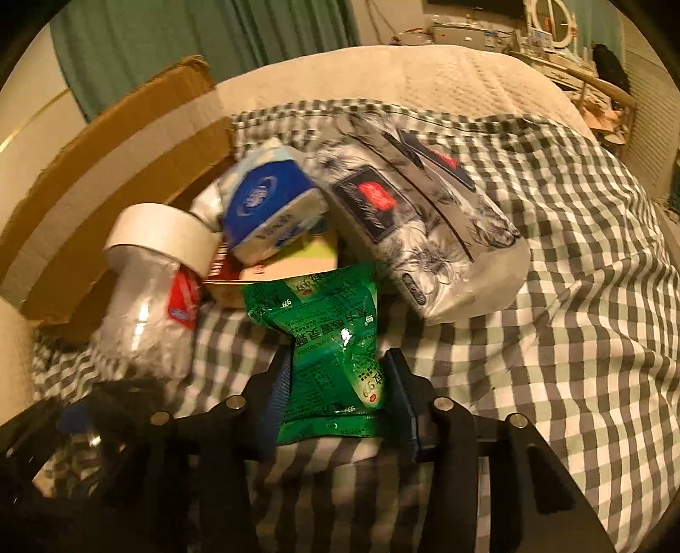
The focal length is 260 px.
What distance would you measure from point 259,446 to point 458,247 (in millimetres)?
108

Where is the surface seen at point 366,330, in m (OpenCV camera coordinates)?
(0.011, 0.020, 0.111)

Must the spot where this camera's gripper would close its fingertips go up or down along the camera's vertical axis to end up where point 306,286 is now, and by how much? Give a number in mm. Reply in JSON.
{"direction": "up", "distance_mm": 36}

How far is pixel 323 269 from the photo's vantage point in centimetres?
13.1

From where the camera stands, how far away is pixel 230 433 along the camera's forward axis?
0.061 m

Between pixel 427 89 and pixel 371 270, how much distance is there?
27.4 cm

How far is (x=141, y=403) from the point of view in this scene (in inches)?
4.89

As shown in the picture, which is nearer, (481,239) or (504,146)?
(481,239)

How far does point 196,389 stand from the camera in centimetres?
12.9

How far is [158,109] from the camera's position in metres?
0.133

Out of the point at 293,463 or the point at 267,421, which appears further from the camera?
the point at 293,463

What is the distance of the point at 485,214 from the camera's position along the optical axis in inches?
4.04

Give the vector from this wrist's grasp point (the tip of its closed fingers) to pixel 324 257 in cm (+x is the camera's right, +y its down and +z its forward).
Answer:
(-0.9, -5.1, 0.6)

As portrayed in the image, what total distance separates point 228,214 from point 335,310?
0.079 m

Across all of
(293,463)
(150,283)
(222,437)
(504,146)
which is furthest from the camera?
(504,146)

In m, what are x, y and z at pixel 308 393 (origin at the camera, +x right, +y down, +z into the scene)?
(-0.013, 0.045, 0.101)

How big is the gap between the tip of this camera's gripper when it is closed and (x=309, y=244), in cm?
6.1

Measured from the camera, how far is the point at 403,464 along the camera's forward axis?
0.292 feet

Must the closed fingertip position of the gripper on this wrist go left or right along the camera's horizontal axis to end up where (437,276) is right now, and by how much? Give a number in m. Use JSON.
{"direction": "right", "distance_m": 0.040}

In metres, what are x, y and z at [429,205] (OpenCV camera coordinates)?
(0.041, -0.036, 0.111)

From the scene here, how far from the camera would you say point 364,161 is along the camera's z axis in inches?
4.84

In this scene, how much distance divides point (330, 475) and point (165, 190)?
23.7cm

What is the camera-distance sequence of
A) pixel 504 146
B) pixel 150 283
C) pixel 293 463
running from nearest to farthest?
pixel 293 463
pixel 150 283
pixel 504 146

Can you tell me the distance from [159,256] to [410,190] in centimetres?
13.6

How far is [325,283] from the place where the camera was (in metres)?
0.122

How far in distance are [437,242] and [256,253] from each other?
8.6 centimetres
